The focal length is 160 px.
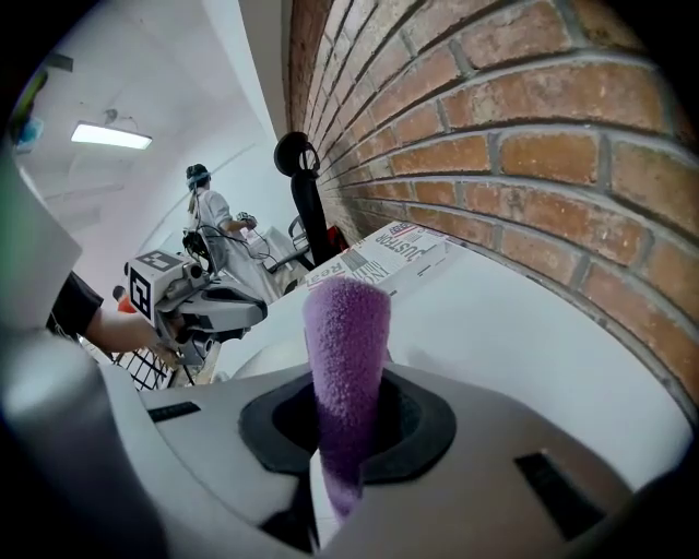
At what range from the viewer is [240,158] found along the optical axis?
2122mm

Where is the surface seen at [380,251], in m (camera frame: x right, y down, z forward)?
(0.056, -0.050, 0.307)

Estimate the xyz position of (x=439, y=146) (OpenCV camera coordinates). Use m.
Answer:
(0.134, -0.198, 0.193)

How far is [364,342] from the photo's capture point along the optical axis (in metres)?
0.066

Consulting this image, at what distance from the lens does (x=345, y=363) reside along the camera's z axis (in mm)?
62

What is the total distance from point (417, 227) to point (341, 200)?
0.761 m

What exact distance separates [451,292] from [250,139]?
3.470m

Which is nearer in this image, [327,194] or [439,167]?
[439,167]

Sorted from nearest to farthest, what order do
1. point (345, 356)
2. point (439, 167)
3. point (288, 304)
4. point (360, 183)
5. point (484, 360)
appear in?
point (345, 356) < point (484, 360) < point (439, 167) < point (288, 304) < point (360, 183)

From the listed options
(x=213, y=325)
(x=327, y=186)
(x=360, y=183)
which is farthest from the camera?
(x=327, y=186)

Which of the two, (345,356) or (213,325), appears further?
(213,325)

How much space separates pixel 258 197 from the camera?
8.252 ft

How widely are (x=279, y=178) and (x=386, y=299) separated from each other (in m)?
3.229

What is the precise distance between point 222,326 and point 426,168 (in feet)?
1.273

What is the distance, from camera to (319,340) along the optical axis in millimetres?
66

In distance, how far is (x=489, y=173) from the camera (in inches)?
5.87

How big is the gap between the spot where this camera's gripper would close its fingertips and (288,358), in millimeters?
59

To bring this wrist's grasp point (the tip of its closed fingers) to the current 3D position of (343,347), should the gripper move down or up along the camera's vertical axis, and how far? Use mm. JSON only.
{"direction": "up", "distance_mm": 25}

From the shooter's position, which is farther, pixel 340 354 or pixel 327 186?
pixel 327 186

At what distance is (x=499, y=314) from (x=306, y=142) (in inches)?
31.69

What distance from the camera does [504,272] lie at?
18.8 cm

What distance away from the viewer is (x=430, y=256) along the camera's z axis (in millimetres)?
256

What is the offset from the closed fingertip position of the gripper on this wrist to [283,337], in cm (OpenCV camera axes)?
(-12.2, 6.2, 18.6)

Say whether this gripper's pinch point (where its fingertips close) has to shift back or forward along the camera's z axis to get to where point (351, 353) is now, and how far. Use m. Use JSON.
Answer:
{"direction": "back", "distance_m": 0.044}

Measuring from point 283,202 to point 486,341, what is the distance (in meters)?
3.219

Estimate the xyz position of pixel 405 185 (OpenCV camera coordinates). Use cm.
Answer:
(12.2, -20.7, 32.9)

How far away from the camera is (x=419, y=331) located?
0.633 feet
